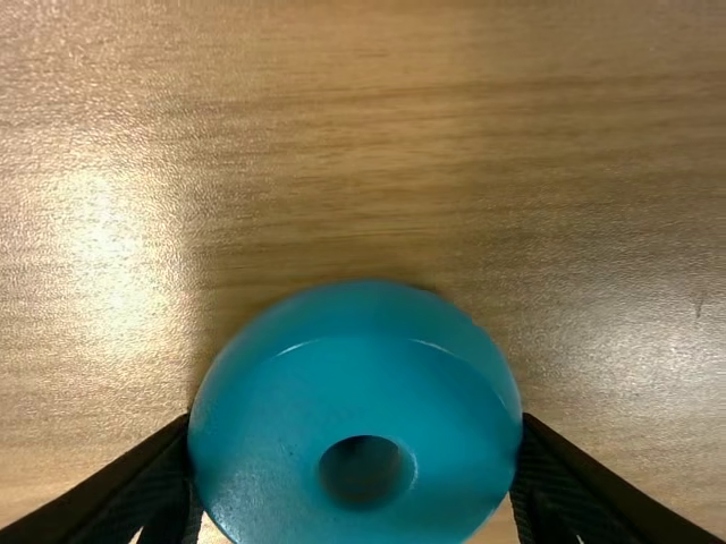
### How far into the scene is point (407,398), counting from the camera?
7.3 cm

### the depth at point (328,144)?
7.6 cm

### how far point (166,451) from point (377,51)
7.5 cm

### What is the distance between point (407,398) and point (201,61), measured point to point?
6.4 cm

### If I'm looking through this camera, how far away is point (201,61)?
7.0 cm

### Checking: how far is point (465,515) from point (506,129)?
7.1 cm

